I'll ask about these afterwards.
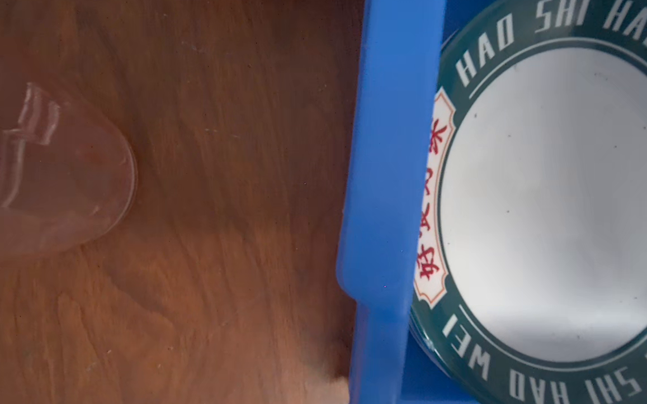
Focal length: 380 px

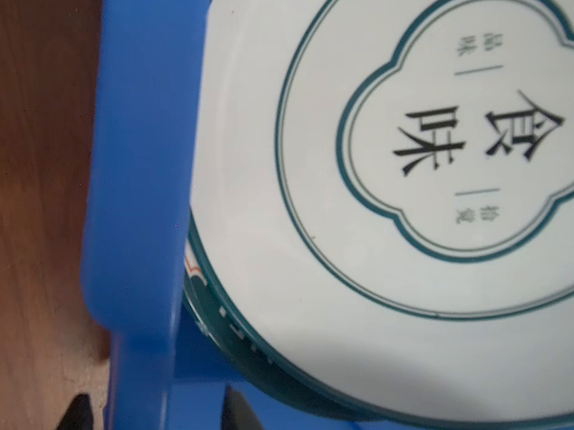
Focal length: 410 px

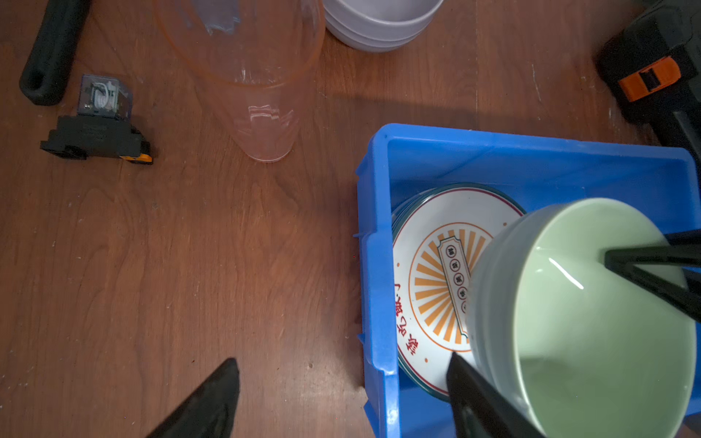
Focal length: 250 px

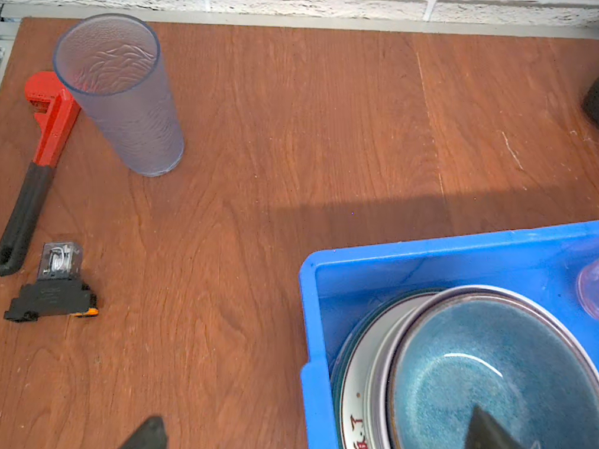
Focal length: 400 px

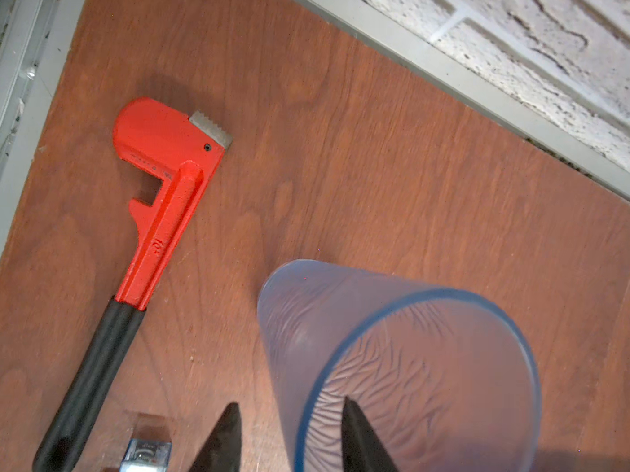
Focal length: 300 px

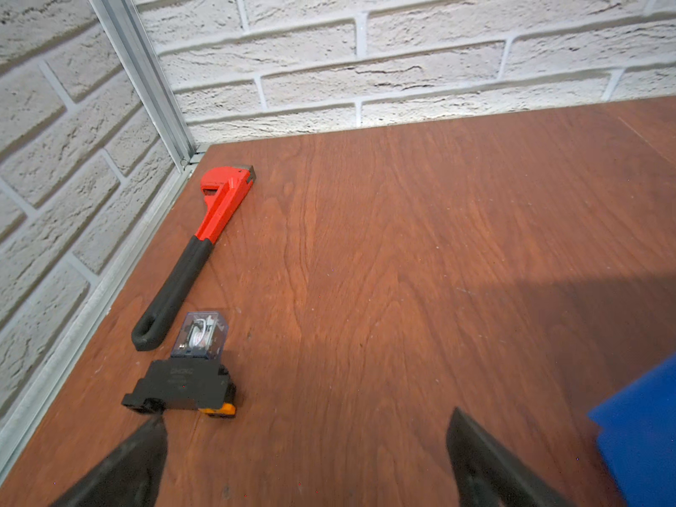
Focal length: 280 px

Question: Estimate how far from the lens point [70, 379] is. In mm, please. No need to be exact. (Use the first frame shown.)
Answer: 183 millimetres

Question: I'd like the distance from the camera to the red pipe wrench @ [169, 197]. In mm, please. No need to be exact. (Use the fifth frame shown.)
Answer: 175 millimetres

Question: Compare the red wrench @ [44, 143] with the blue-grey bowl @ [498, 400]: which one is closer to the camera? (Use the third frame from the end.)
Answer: The blue-grey bowl

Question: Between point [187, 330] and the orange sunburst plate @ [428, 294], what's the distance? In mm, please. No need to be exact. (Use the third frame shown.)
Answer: 232 millimetres

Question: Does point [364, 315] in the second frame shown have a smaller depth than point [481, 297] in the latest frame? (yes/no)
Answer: Yes

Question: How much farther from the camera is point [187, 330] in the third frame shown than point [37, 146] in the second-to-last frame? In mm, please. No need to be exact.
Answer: 63 millimetres

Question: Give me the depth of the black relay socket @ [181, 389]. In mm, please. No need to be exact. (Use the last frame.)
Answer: 172 millimetres

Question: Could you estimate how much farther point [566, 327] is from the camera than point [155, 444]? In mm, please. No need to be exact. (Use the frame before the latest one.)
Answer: 124 millimetres

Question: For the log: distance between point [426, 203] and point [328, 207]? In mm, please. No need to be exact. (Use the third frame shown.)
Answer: 102 millimetres

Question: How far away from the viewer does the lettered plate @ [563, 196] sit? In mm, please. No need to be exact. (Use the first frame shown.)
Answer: 178 millimetres

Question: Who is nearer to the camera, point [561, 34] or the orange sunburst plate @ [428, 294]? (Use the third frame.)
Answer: The orange sunburst plate @ [428, 294]

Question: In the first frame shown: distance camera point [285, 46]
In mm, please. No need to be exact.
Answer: 198 millimetres

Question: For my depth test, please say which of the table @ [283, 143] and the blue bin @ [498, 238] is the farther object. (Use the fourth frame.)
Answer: The table

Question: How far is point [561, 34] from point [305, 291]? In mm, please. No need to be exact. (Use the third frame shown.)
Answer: 515 millimetres

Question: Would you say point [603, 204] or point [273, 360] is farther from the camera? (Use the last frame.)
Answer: Point [603, 204]

